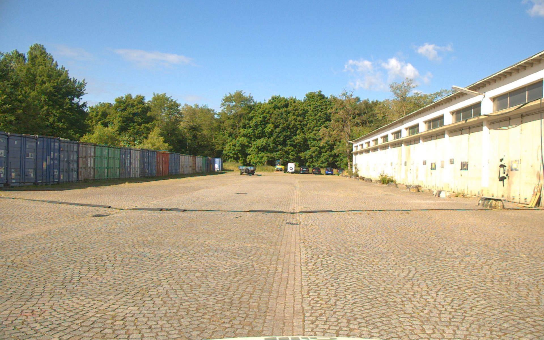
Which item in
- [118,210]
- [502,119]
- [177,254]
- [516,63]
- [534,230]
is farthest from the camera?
[502,119]

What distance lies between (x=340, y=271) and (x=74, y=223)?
8.32 metres

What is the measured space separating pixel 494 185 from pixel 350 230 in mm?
13862

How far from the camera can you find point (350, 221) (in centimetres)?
1334

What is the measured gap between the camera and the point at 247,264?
24.3 ft

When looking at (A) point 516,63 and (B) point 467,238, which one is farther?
(A) point 516,63

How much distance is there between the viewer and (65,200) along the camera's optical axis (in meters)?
18.1

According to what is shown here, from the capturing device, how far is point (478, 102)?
24508 mm

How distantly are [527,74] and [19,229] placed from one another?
19.0 metres

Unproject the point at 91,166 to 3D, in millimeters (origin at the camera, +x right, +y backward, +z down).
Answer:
(-12679, -31306, -30)

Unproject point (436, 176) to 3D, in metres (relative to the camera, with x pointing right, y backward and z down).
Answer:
(11.01, -31.40, 0.59)

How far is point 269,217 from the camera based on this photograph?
14541 millimetres

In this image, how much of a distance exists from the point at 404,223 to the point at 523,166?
9.92 metres

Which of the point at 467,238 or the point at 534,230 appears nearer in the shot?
the point at 467,238

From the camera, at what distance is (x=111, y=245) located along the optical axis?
28.2ft

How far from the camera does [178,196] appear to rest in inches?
912

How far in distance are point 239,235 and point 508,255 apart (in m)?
5.41

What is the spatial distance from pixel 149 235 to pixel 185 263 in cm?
313

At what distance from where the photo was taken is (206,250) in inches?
325

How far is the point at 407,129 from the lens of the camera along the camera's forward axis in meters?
40.6

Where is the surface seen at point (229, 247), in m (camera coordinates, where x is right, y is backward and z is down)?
(-0.89, -8.70, 1.46)

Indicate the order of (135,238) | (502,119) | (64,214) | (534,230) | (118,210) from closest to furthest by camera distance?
(135,238) < (534,230) < (64,214) < (118,210) < (502,119)

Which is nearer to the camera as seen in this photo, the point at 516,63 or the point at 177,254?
the point at 177,254
